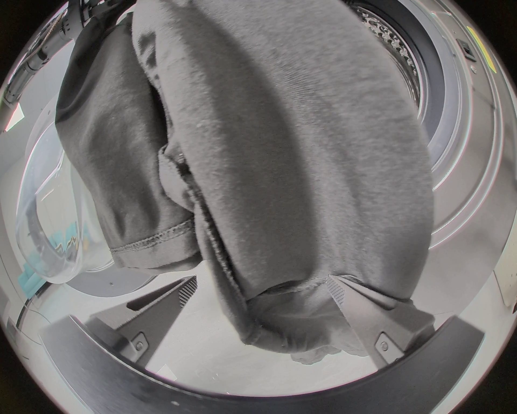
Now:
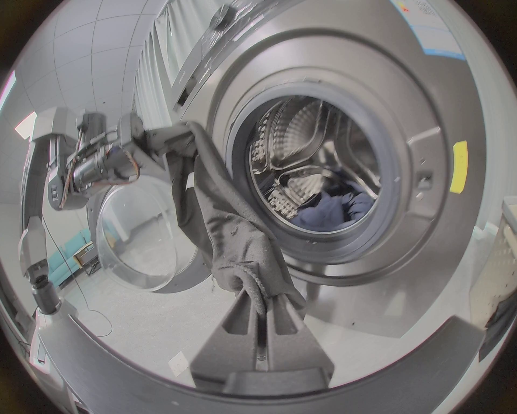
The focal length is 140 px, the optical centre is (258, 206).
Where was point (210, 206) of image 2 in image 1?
moved
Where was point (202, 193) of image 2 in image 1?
moved
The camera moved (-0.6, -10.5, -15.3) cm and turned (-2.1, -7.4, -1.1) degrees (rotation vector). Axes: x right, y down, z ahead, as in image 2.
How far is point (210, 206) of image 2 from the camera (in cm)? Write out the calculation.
In image 1: it moved, so can't triangulate
Estimated depth ≈ 14.0 cm
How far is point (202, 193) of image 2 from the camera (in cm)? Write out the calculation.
In image 1: it moved, so can't triangulate
Estimated depth ≈ 14.8 cm
